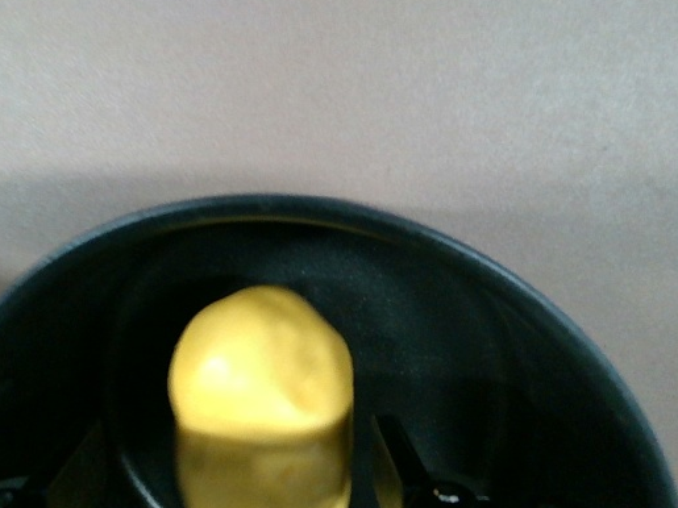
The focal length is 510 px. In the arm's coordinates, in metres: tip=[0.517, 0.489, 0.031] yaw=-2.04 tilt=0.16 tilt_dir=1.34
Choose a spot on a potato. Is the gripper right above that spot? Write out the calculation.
Potato: at (262, 409)
Going straight down, the gripper lands at: (238, 430)
Offset right in the picture ≈ 0.013 m
Offset up in the picture ≈ 0.021 m
Picture right, in the arm's axes = (cos(yaw), sin(yaw)) = (cos(-2.04), sin(-2.04)) = (-0.452, -0.892)
Picture up, in the arm's axes = (-sin(yaw), cos(yaw)) = (0.892, -0.452)
Move = offset right * picture right + offset up * picture up = 0.013 * (-0.452, -0.892) + 0.021 * (0.892, -0.452) = (0.013, -0.021) m
Target = tip + move = (0.517, 0.489) + (0.013, -0.021) = (0.530, 0.468) m
Length of the move = sqrt(0.013^2 + (-0.021)^2) = 0.025 m
Lined up (within 0.02 m)? 0.025 >= 0.02, so no
